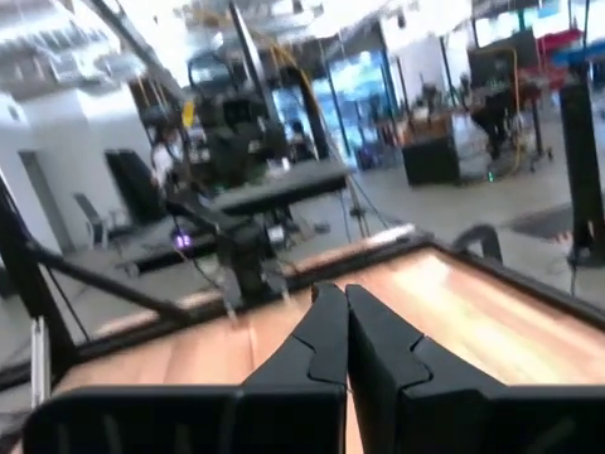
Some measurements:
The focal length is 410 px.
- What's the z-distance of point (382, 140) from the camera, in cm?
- About 557.5 centimeters.
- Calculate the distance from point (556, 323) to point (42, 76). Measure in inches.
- About 174.4 inches.
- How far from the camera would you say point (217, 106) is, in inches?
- About 24.4 inches.
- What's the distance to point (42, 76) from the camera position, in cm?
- About 371.9 centimeters.
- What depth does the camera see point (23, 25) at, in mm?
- About 3231 millimeters.
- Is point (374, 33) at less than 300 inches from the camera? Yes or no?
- Yes.
